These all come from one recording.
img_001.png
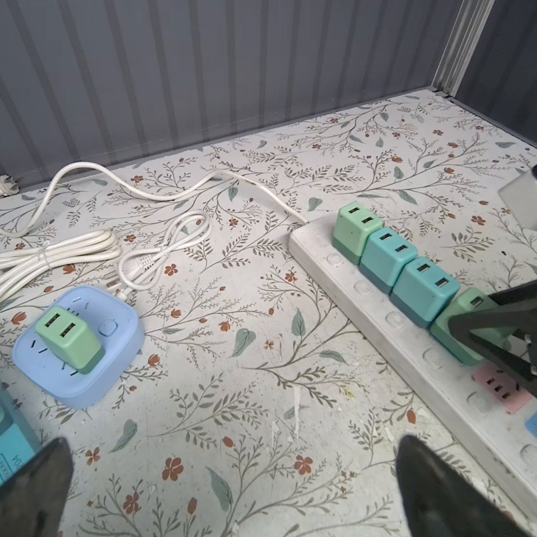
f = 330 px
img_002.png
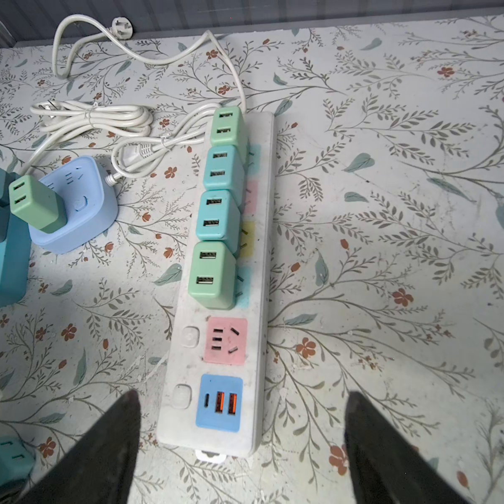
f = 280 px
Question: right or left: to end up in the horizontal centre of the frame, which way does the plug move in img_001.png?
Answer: Left

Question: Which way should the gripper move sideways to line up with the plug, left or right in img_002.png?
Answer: Left

